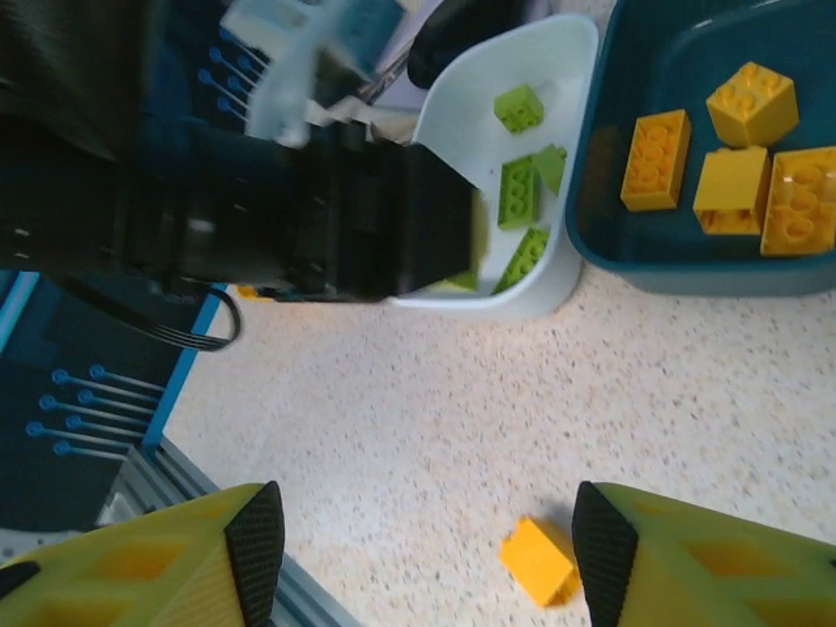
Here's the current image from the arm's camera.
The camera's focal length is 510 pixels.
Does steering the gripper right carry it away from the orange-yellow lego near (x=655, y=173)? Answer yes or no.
no
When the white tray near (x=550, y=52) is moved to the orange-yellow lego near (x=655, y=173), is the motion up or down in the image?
down
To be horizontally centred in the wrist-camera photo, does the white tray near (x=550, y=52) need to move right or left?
left
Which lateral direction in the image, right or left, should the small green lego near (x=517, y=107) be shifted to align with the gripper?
left
